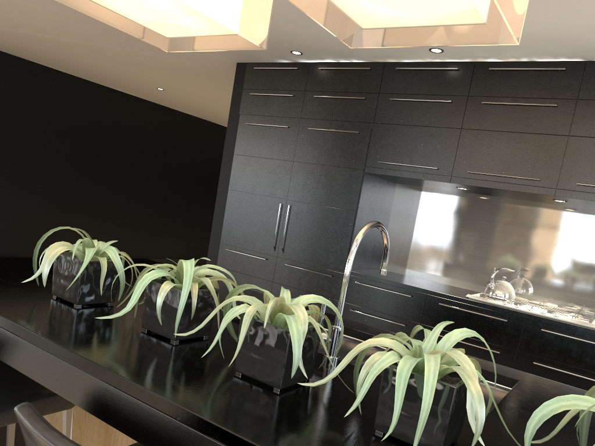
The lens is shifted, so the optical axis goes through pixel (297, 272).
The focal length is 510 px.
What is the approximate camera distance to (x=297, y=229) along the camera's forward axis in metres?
4.56

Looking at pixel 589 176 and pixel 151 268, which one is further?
pixel 589 176

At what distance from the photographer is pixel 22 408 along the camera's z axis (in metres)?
1.12

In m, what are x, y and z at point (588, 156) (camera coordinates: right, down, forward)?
(1.88, -0.75, 3.32)

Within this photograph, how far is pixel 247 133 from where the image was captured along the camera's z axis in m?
4.85

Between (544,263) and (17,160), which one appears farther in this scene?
(17,160)

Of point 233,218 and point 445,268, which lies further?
point 233,218

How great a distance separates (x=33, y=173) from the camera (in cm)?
702

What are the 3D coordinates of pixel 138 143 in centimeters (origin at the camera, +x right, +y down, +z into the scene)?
(-258, -209, 832)

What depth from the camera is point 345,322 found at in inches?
81.2

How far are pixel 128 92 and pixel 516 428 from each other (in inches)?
313

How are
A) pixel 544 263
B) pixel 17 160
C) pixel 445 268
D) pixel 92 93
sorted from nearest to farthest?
pixel 544 263 → pixel 445 268 → pixel 17 160 → pixel 92 93

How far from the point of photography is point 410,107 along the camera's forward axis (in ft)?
13.0

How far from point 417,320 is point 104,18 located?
9.63 ft

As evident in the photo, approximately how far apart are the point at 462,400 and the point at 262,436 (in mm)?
399

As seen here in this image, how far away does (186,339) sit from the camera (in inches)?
57.2

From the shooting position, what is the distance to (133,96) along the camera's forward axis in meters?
8.06

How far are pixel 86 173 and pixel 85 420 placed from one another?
20.8 feet

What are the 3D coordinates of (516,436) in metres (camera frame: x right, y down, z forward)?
(0.50, 0.37, 1.16)

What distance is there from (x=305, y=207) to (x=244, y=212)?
2.28 ft

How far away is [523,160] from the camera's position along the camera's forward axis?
3534 mm

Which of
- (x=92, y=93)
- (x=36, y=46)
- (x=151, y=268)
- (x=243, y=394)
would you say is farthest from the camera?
(x=92, y=93)

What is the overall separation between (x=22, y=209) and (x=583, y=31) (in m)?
6.77
